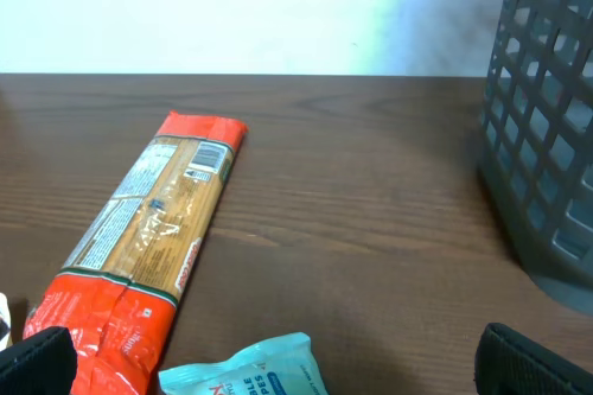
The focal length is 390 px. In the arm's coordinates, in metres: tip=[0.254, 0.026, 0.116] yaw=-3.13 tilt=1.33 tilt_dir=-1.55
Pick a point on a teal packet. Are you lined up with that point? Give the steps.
Teal packet: pixel (260, 389)
Where the gripper would land if it went straight down: below the picture
Error right in the picture ≈ -0.002 m
Error up in the picture ≈ 0.034 m
Picture right, in the arm's axes = (cos(yaw), sin(yaw)) = (cos(-3.13), sin(-3.13)) = (-1.000, -0.012)
Picture up, in the arm's axes = (-sin(yaw), cos(yaw)) = (0.012, -1.000)
Move = error right × picture right + error up × picture up = -0.002 × (-1.000, -0.012) + 0.034 × (0.012, -1.000) = (0.002, -0.034) m
New position = tip + move = (0.254, 0.026) + (0.002, -0.034) = (0.256, -0.008) m
Distance to move = √(0.002² + (-0.034)²) = 0.034 m
Lined up (within 0.02 m)? 0.034 ≥ 0.02, so no
